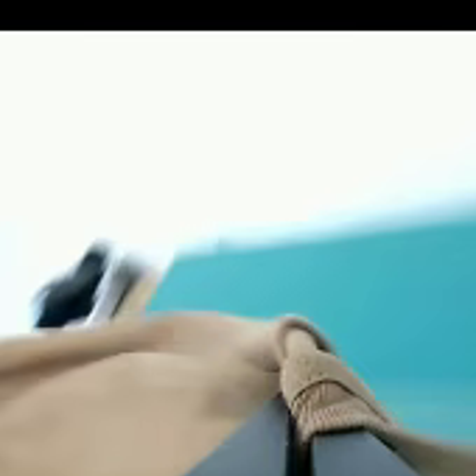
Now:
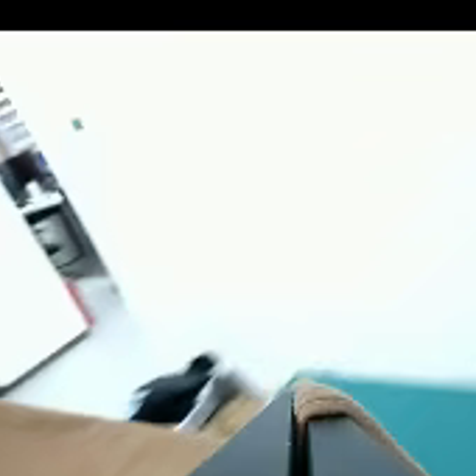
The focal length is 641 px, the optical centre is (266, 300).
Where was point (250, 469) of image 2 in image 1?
on the gripper
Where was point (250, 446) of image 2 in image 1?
on the gripper
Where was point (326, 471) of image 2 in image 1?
on the gripper
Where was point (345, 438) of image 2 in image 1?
on the gripper
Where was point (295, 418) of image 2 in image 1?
on the gripper
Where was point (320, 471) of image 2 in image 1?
on the gripper
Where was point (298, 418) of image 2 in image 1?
on the gripper
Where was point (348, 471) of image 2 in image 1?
on the gripper
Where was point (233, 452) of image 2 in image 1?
on the gripper
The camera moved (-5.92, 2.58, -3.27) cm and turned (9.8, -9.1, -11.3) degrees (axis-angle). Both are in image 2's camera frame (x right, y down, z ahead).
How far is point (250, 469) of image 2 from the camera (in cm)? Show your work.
Same point in image 1: it moves with the camera, so can't triangulate
Depth by eye ≈ 11.8 cm
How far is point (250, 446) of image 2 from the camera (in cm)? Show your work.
Same point in image 1: it moves with the camera, so can't triangulate
Depth by eye ≈ 12.8 cm
